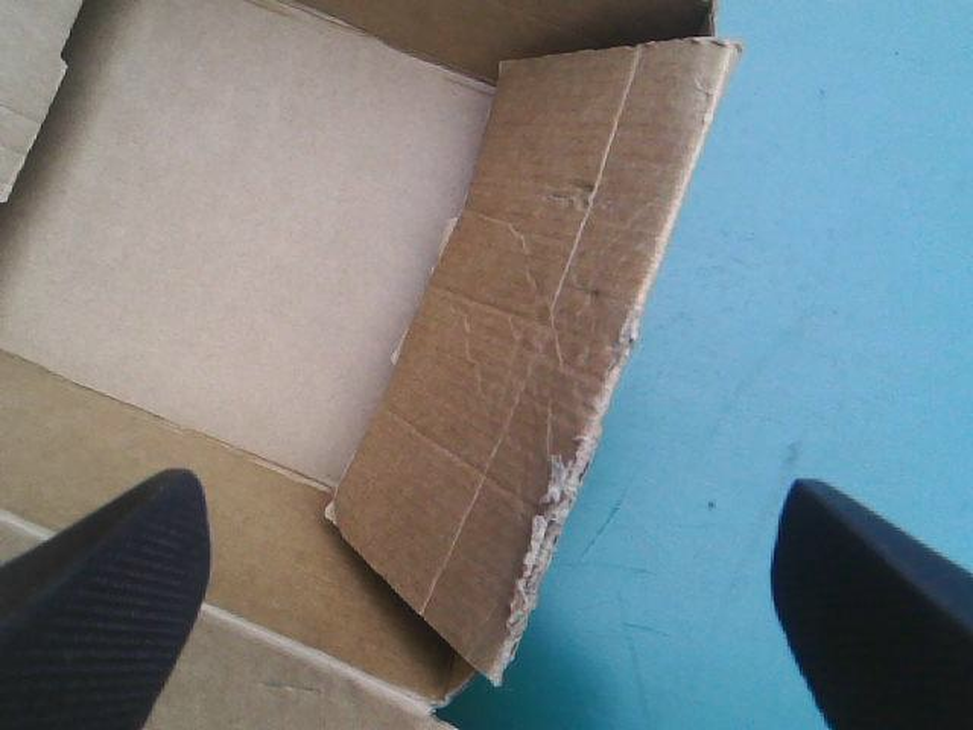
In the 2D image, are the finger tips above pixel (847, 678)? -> Yes
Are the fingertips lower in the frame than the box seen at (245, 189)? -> Yes
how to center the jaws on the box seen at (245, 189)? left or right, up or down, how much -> Left by 9.9 cm, then up by 1.9 cm
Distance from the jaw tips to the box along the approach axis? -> 20.2 cm
